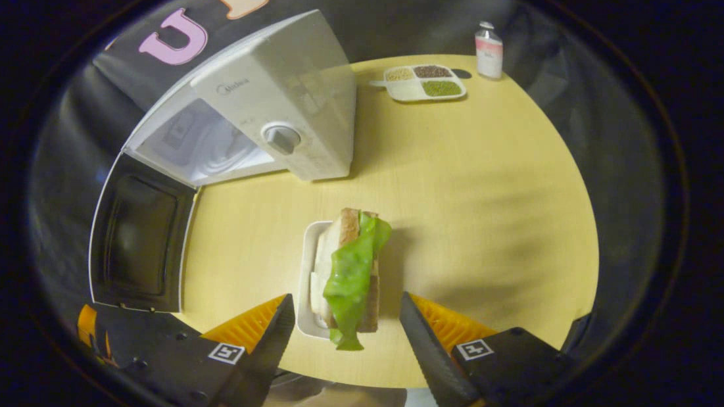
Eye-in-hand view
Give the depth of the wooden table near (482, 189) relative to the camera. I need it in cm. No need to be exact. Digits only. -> 25
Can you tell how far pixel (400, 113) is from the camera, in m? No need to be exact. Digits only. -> 0.33
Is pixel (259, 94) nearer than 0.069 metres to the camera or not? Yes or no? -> no
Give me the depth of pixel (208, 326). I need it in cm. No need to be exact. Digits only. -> 27
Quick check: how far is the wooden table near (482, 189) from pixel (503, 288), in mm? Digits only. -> 145
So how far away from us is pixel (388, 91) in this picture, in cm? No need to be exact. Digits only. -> 35
